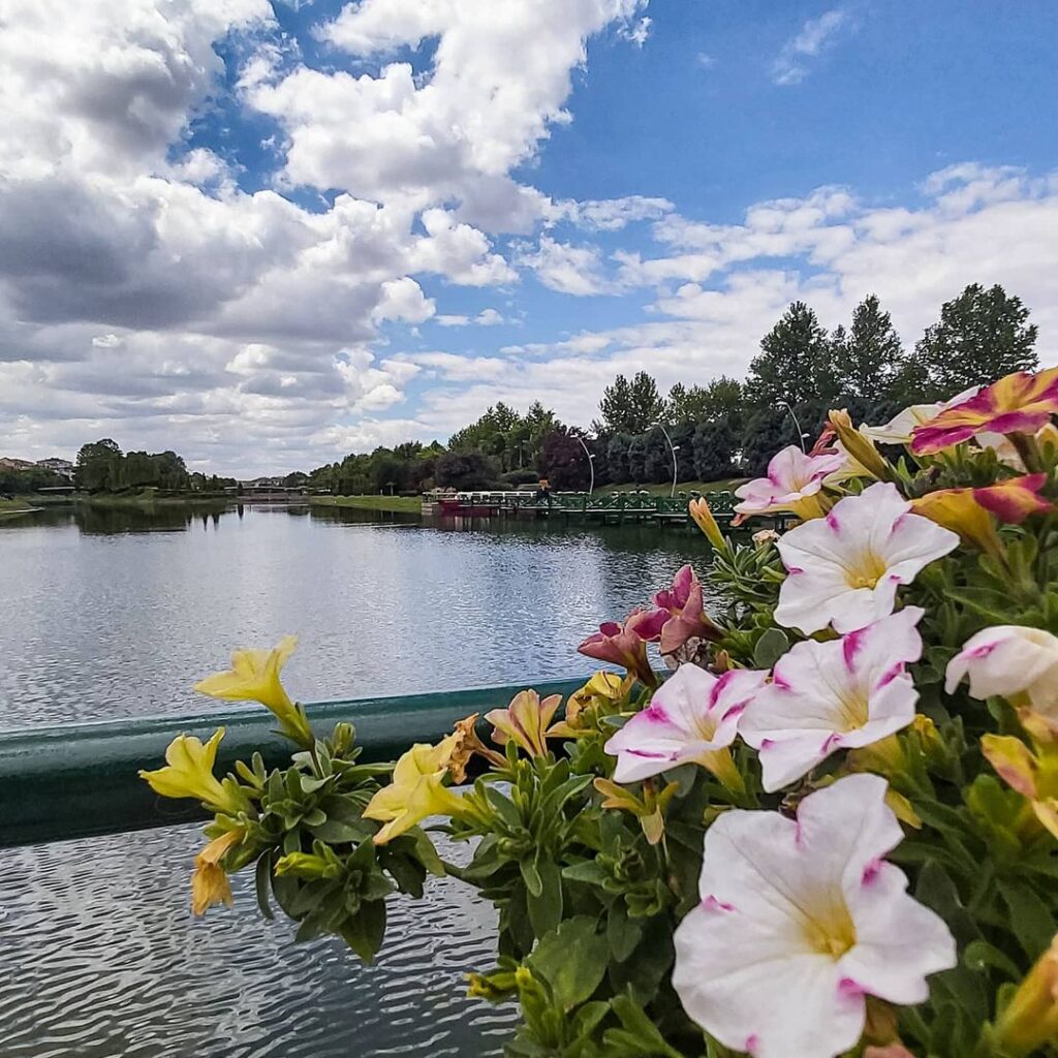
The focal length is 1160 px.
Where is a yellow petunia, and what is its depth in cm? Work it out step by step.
Location: (261, 687)
Endpoints: (231, 662), (314, 738)
Span in the image = sqrt((314 - 231)^2 + (738 - 662)^2) = 113 px
Real span: about 4.2 cm
Depth = focal length * real span / span in the image = 1160 * 4.2 / 113 = 43.1 cm
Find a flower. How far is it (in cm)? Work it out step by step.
Location: (854, 560)
Endpoints: (775, 613), (923, 518)
Span in the image = sqrt((923 - 775)^2 + (613 - 518)^2) = 176 px
Real span: about 6.6 cm
Depth = focal length * real span / span in the image = 1160 * 6.6 / 176 = 43.5 cm
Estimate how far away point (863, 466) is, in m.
0.442
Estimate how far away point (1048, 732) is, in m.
0.428
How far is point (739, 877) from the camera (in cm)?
42.8
